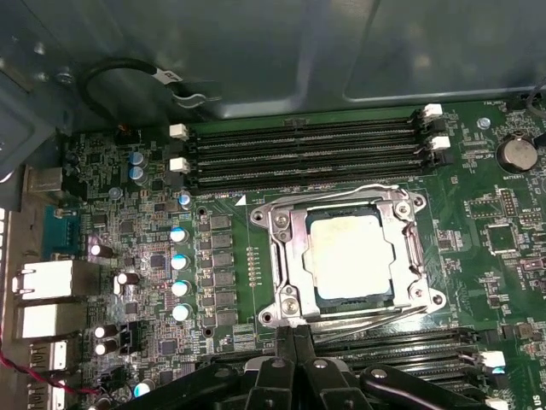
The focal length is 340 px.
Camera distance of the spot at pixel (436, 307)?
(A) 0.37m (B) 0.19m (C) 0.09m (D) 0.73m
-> B
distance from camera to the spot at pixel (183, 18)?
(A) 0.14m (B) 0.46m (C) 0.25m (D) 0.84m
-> A
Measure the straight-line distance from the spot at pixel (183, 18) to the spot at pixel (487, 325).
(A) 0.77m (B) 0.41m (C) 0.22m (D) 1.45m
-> C
